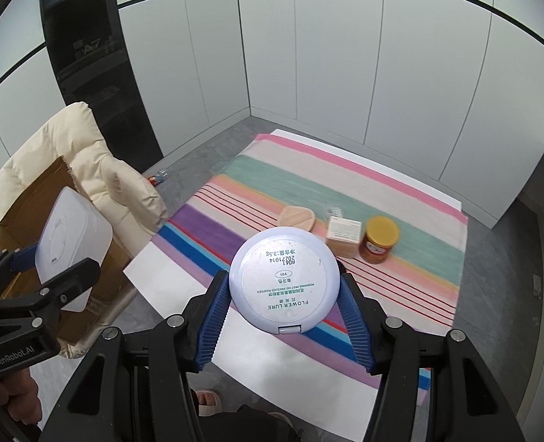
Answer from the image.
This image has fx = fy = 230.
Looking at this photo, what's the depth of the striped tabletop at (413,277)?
roughly 33.9 centimetres
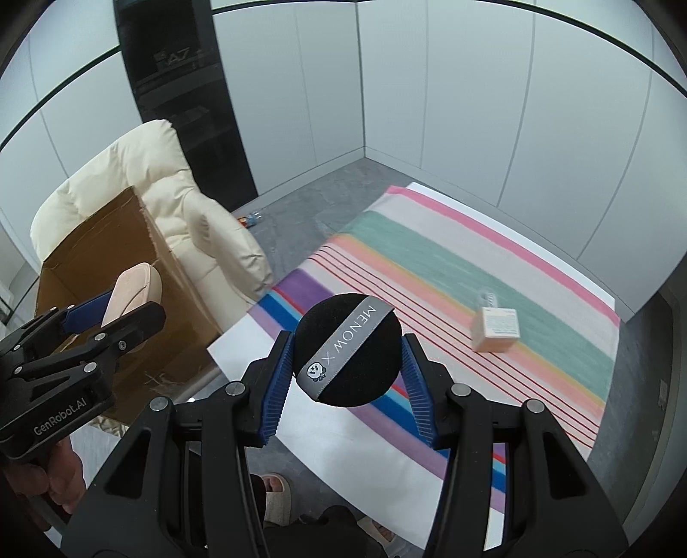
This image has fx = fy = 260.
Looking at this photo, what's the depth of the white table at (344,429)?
roughly 27.5 centimetres
